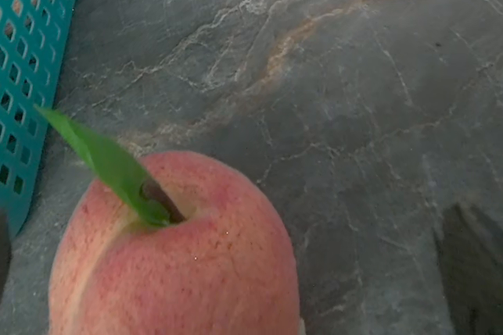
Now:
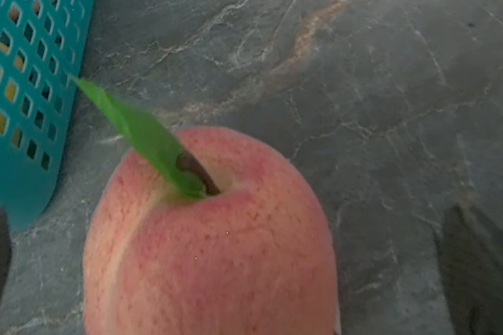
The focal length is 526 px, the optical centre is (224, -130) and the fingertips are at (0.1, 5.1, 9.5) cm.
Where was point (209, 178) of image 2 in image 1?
[173, 206]
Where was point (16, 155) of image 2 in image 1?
out of view
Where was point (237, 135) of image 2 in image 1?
[204, 160]
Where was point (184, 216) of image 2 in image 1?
[145, 245]
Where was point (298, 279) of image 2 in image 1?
[257, 307]
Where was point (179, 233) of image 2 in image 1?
[140, 262]
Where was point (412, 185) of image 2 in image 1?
[378, 206]
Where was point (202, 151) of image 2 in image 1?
[168, 177]
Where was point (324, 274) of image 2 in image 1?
[284, 301]
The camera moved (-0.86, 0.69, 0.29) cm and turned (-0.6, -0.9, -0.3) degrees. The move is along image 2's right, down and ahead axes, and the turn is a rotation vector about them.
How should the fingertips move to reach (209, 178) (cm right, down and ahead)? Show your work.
Match in image 1: (173, 206)
Lens distortion: small
With the camera's turn undone = (173, 206) rotated by (0.6, 0.9, 0.3) degrees = (180, 198)
Disparity in x = 180 - 209 = -29 px
Pixels from centre = 180 - 224 = -44 px
Depth = (focal length * move right - pixels from centre * move ahead) / disparity = (526 * (-0.86) - (-44) * 0.29) / (-29) = (-452.36 - (-12.76)) / (-29) = -439.6 / (-29) = 15.2 cm
Right of the camera ≈ -0.4 cm
Down from the camera ≈ 8.4 cm
From the fingertips = (right, down, depth) - fingertips = (-0.4, 8.4, 15.2) - (0.1, 5.1, 9.5) = (-0.5, 3.3, 5.7) cm
Between the fingers? no
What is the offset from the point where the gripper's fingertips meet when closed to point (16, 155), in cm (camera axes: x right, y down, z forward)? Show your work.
Match in image 1: out of view, so can't triangulate
Depth by eye ≈ 19.2 cm
Right of the camera ≈ -7.6 cm
Down from the camera ≈ 9.7 cm
From the fingertips = (right, down, depth) - fingertips = (-7.6, 9.7, 19.2) - (0.1, 5.1, 9.5) = (-7.7, 4.6, 9.7) cm
Between the fingers? no
